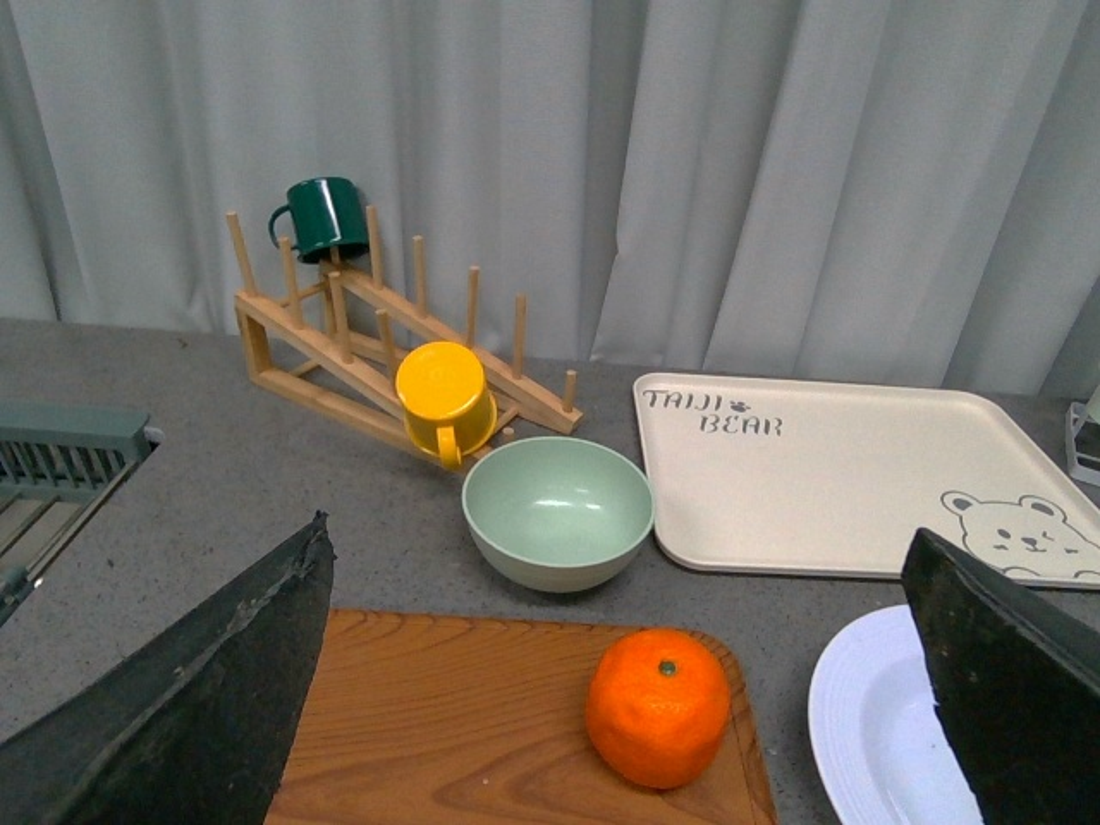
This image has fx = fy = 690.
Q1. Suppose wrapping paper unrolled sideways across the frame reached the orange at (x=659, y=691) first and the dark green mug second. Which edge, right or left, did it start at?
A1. right

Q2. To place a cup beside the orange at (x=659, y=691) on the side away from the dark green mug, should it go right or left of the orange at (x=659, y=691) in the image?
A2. right

